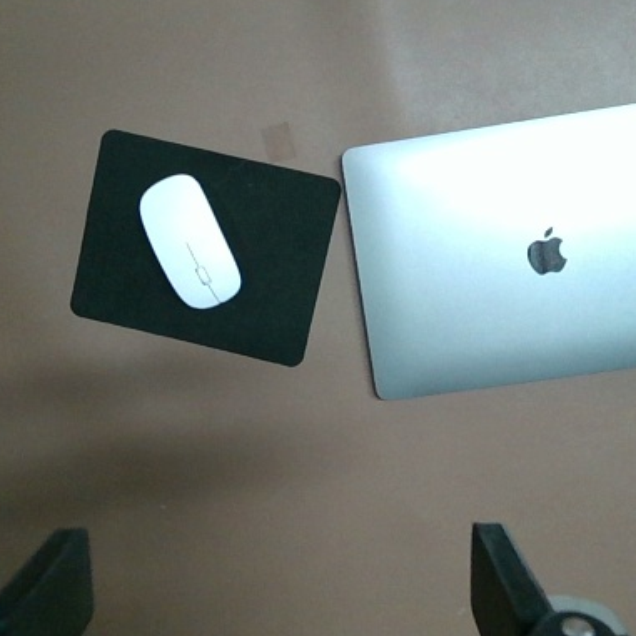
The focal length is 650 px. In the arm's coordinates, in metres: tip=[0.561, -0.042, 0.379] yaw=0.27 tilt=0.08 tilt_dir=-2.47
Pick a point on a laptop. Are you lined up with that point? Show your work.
Laptop: pixel (560, 246)
Going straight down, the gripper lands at: (346, 315)
Offset right in the picture ≈ 0.174 m
Offset up in the picture ≈ 0.056 m
Picture right, in the arm's axes = (cos(yaw), sin(yaw)) = (cos(0.27), sin(0.27)) = (0.964, 0.267)
Picture up, in the arm's axes = (-sin(yaw), cos(yaw)) = (-0.267, 0.964)
Move = offset right · picture right + offset up · picture up = 0.174 · (0.964, 0.267) + 0.056 · (-0.267, 0.964) = (0.153, 0.100) m
New position = tip + move = (0.561, -0.042) + (0.153, 0.100) = (0.714, 0.058) m
Length of the move = √(0.153² + 0.100²) = 0.183 m
Lined up (within 0.02 m)? 0.183 ≥ 0.02, so no
